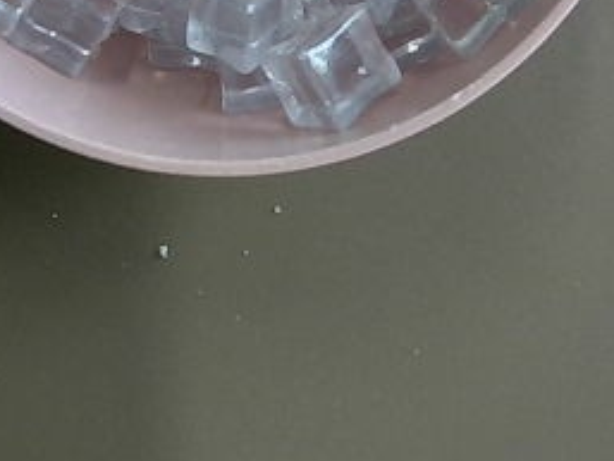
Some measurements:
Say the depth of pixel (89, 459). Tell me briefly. About 35.7cm.
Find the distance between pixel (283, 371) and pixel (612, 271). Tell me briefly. Somewhere around 10.8cm.
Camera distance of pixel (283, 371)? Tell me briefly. I'd estimate 35.2cm.
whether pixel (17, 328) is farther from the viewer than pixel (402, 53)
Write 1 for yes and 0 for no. 1
